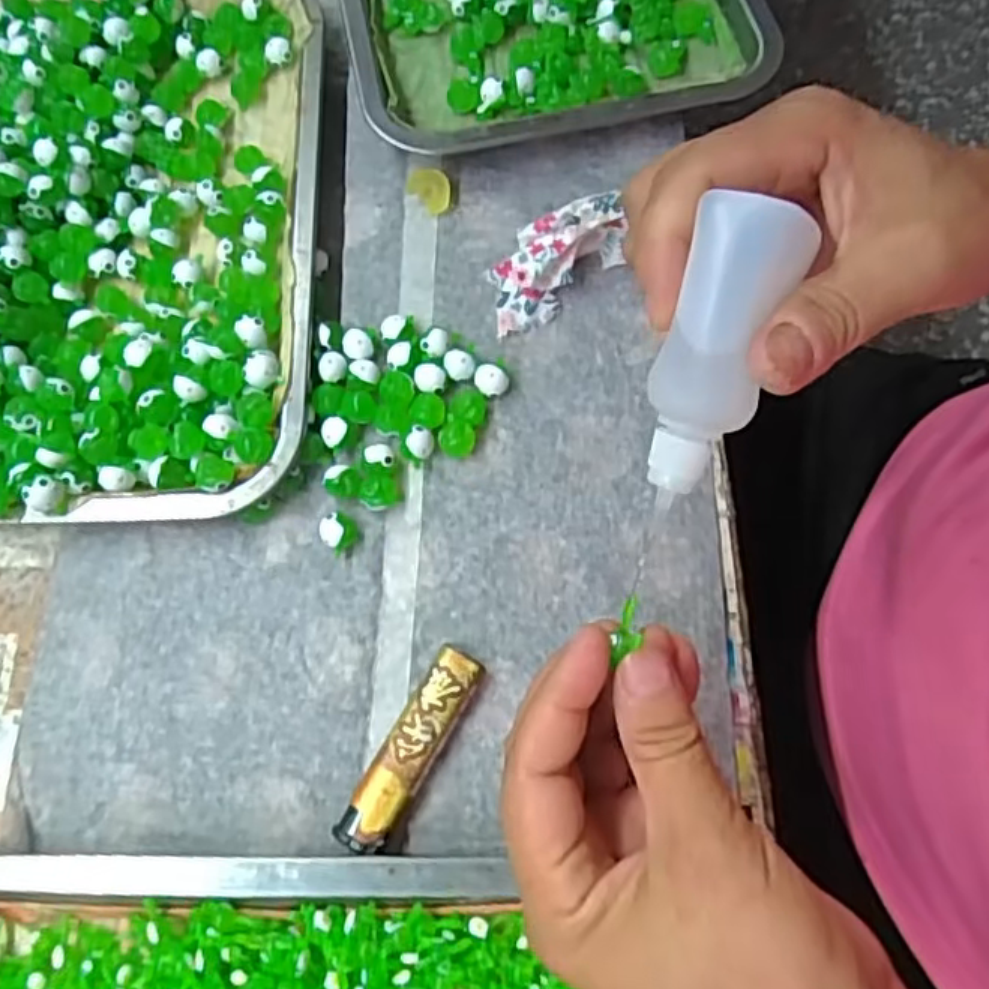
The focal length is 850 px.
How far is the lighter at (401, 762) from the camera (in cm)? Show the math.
Edges: (468, 653), (350, 851)
Physical size ≈ 8.8 cm
Apparent size = √((468 − 350)² + (851 − 653)²) = 230 px
Distance from the camera = focal length × physical size / apparent size = 850 × 8.8 / 230 = 32.5 cm
